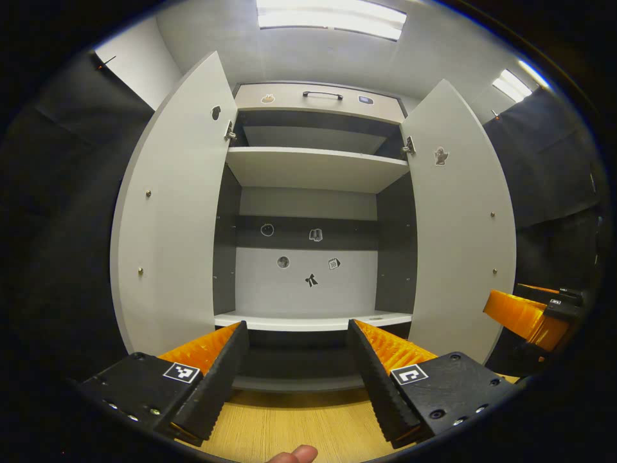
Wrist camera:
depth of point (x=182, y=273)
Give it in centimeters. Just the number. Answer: 26.5
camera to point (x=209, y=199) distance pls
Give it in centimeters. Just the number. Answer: 36.7
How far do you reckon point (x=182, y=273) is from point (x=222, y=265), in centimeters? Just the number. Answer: 27.1
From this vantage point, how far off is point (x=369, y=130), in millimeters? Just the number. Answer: 544
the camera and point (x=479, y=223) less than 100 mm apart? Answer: No.
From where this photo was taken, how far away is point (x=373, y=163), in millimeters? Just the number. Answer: 476
